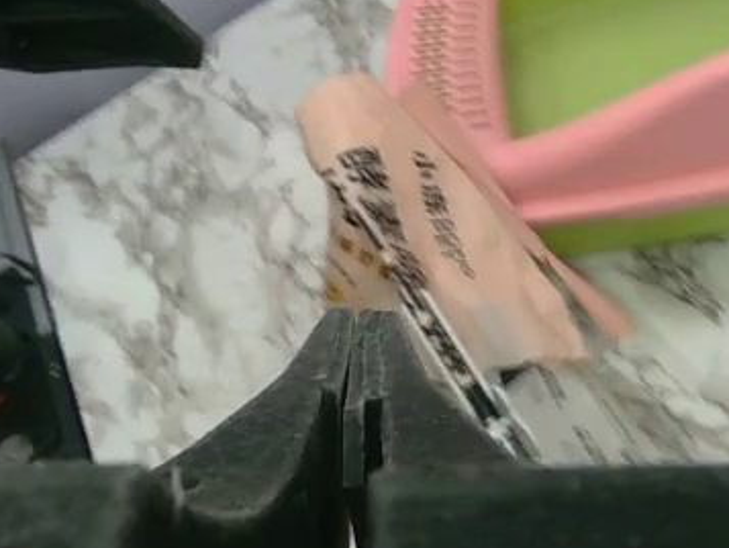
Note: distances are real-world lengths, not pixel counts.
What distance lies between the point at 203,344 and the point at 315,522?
1.786 ft

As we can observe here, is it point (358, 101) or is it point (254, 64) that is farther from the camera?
point (254, 64)

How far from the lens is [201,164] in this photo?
2.289 ft

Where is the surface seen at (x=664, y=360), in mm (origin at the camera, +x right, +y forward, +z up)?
(172, 456, -49)

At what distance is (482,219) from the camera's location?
39.7cm

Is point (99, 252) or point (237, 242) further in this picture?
point (99, 252)

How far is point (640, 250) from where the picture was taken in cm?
49.9

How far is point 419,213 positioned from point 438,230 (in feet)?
0.039

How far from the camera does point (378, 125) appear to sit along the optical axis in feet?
1.264

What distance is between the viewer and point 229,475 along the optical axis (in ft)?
0.247

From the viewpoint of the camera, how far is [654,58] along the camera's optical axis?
57.0cm

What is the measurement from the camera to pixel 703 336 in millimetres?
455

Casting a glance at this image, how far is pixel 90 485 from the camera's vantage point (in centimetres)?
3.5

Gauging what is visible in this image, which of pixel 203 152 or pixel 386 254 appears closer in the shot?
pixel 386 254

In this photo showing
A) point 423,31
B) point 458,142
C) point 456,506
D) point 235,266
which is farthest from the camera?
point 235,266

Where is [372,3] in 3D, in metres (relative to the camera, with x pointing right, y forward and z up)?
(0.008, 0.739, 0.253)

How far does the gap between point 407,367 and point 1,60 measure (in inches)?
11.38

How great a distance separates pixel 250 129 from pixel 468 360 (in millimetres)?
439

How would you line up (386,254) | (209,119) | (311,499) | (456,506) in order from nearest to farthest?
1. (456,506)
2. (311,499)
3. (386,254)
4. (209,119)

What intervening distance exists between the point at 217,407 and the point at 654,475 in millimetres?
534

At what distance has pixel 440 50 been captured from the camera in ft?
1.744

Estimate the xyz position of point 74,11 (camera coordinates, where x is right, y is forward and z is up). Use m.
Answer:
(-0.117, 0.323, 0.106)

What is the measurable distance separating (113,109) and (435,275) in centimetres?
53.9
